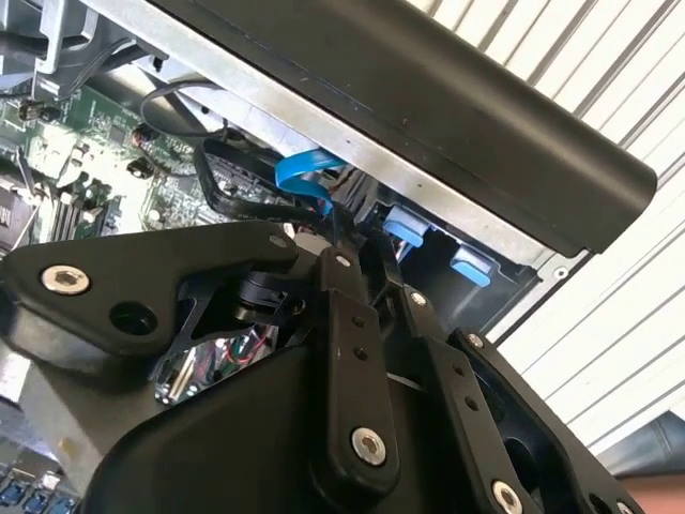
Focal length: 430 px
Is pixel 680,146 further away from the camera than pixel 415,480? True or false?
true
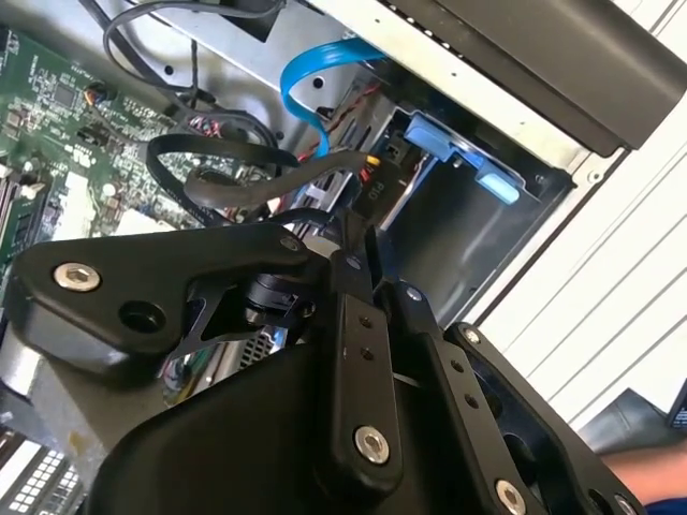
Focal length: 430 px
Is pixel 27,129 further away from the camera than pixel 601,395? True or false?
false
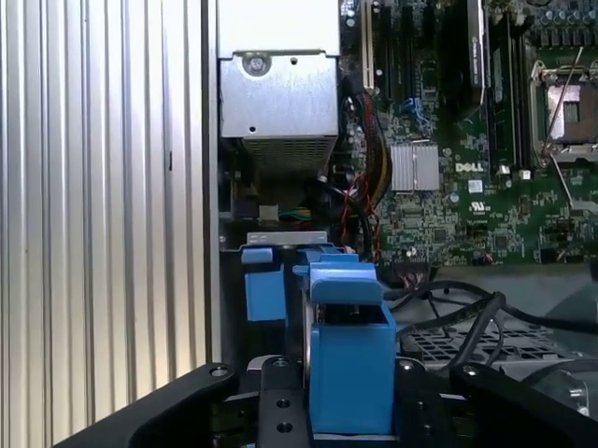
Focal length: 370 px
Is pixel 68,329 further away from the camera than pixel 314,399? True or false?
true
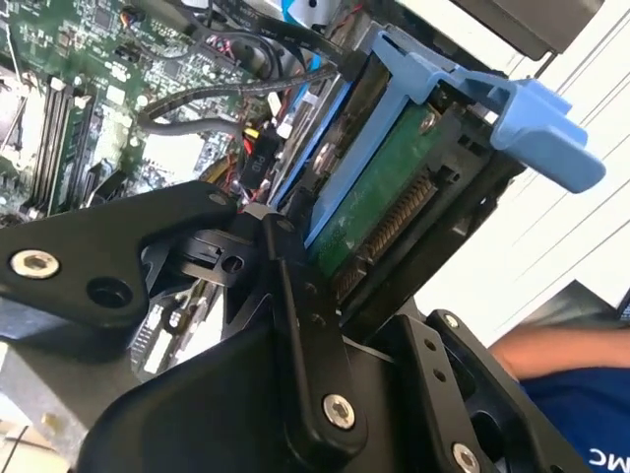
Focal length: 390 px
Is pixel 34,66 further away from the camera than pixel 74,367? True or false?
true
